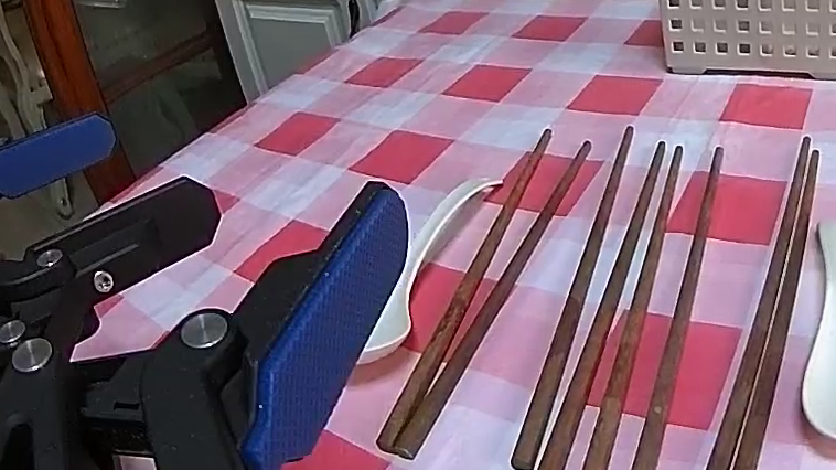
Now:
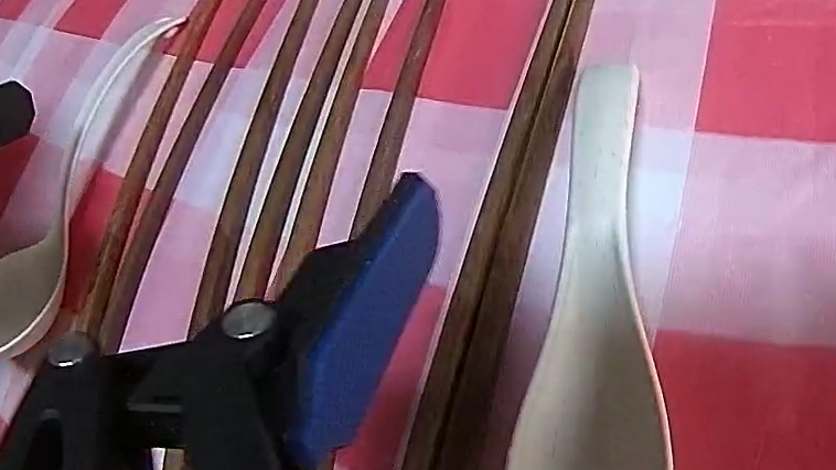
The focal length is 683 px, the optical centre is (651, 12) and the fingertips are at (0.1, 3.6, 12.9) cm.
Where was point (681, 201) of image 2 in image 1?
out of view
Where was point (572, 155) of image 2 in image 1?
[818, 260]
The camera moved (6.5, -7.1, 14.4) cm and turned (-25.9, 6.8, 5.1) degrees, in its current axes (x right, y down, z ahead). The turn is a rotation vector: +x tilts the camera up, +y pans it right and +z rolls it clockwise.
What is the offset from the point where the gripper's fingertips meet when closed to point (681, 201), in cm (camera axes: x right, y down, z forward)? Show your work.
Match in image 1: out of view, so can't triangulate
Depth ≈ 17.6 cm
Right of the camera = (x − centre x) × depth ÷ focal length = (681 − 651) × 17.6 ÷ 683 = 0.8 cm
Down from the camera = (y − centre y) × depth ÷ focal length = (201 − 12) × 17.6 ÷ 683 = 4.9 cm
From the fingertips = (right, down, depth) − fingertips = (0.8, 4.9, 17.6) − (0.1, 3.6, 12.9) = (0.7, 1.3, 4.7) cm
Between the fingers? no
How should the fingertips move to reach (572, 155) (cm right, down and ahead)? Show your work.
Match in image 1: (818, 260)
Lens distortion: too large to triangulate
Depth ≈ 17.9 cm
Right of the camera = (x − centre x) × depth ÷ focal length = (572 − 651) × 17.9 ÷ 683 = -2.1 cm
Down from the camera = (y − centre y) × depth ÷ focal length = (155 − 12) × 17.9 ÷ 683 = 3.7 cm
From the fingertips = (right, down, depth) − fingertips = (-2.1, 3.7, 17.9) − (0.1, 3.6, 12.9) = (-2.2, 0.1, 5.0) cm
Between the fingers? no
